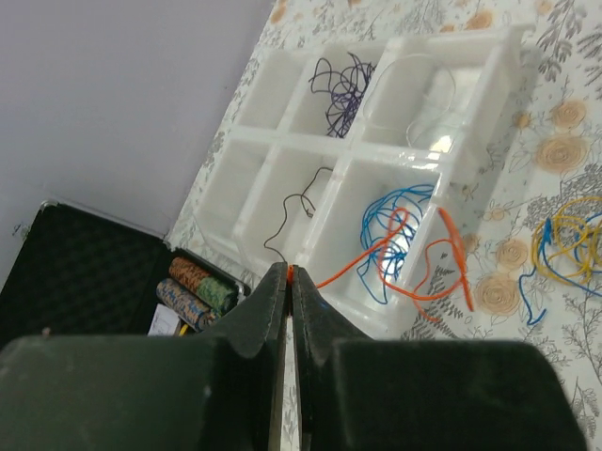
Q1. Which is closer to where the photo was taken from, the surface at 58,30 or the surface at 311,307?
A1. surface at 311,307

Q2. Pick the farther one: the surface at 277,287 or the surface at 407,194.
A2. surface at 407,194

Q3. distance from camera to the surface at 525,251 in m?
A3. 0.341

Q4. Looking at this photo, what's the depth of the surface at 274,186 in m?
A4. 0.494

